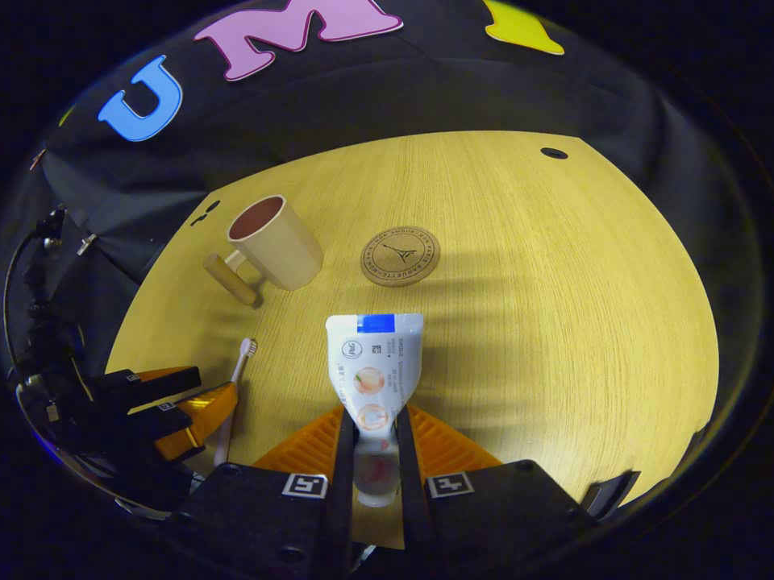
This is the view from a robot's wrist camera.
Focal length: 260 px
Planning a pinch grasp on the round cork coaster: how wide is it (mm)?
approx. 88 millimetres

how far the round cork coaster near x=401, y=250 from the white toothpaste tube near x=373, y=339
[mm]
approx. 183 millimetres

